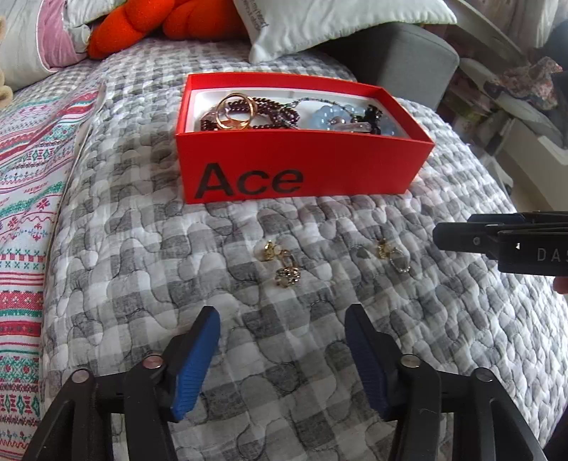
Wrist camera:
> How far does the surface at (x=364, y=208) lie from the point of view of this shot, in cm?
About 19.4 centimeters.
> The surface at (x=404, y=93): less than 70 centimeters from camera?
Yes.
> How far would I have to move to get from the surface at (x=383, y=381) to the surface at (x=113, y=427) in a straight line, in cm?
About 12.5 centimeters.
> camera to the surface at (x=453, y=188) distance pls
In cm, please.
About 23.8 centimeters.
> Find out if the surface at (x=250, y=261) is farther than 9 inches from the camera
No.
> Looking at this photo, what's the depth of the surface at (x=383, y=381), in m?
About 0.065 meters.
